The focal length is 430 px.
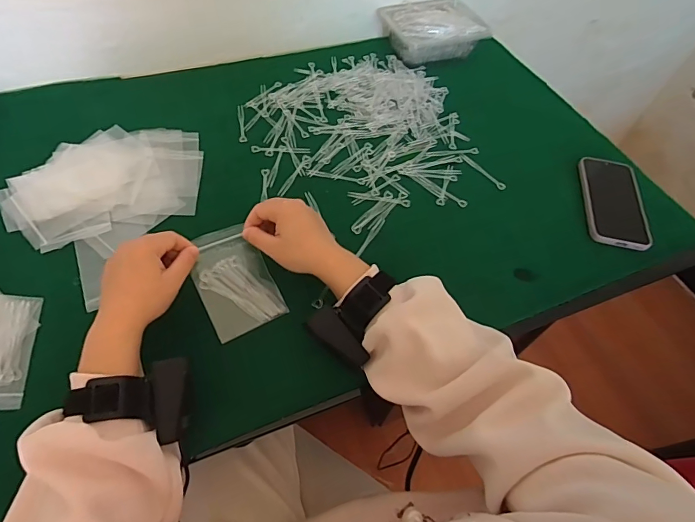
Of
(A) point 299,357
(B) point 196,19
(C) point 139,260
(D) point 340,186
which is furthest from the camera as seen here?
(B) point 196,19

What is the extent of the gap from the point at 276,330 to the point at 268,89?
0.409 meters

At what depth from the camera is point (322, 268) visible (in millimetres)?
449

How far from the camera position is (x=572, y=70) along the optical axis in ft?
3.908

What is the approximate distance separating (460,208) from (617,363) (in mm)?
973

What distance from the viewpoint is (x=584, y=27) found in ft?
3.403

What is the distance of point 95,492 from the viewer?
1.034ft

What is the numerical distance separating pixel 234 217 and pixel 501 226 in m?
0.356

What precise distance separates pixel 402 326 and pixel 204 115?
459mm

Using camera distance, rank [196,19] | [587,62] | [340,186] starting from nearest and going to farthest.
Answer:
[340,186]
[196,19]
[587,62]

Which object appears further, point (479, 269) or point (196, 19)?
point (196, 19)

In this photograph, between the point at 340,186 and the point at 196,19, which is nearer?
the point at 340,186

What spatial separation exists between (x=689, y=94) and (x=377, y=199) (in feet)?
4.201

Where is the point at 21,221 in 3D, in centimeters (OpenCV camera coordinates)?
(-39.1, -4.8, 49.9)

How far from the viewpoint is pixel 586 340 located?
51.35 inches

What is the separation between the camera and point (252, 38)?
74.2cm

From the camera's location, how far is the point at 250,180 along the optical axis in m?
0.586

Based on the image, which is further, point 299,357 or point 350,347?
point 299,357

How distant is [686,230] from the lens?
61.1 cm

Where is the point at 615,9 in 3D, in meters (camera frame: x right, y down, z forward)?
(0.586, -0.551, 0.949)

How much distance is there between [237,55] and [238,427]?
614 millimetres

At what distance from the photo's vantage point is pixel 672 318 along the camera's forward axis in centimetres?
129.6

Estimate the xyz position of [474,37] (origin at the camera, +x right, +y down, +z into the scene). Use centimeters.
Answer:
(22.3, -39.6, 75.7)
